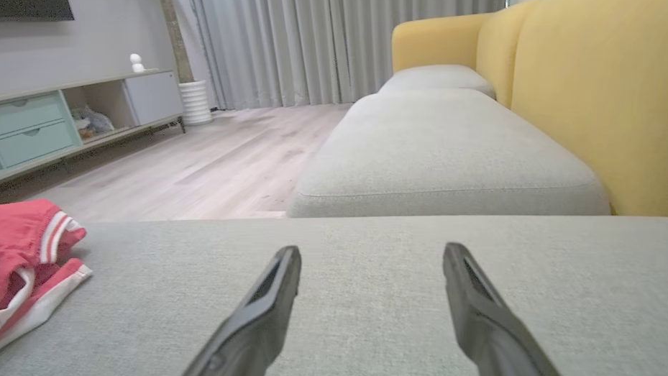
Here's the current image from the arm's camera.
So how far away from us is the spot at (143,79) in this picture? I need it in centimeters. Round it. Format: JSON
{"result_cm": 263}
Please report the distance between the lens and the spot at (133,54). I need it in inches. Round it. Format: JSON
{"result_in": 113}
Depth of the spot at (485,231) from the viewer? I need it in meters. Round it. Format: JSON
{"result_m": 0.35}
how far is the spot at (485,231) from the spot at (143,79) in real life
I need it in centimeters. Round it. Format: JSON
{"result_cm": 282}
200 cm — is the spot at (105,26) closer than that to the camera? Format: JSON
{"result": false}
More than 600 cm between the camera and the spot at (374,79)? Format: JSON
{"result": false}
